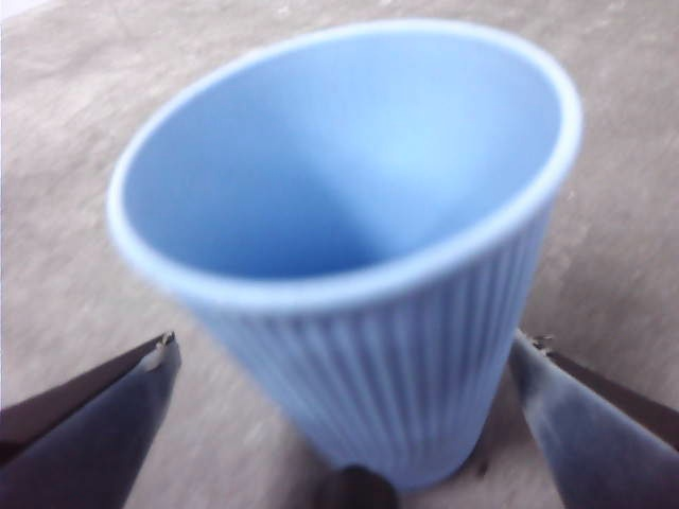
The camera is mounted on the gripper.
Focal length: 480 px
From the fingertips, the distance to the ribbed blue plastic cup seen at (341,196) comes to 0.042 meters.
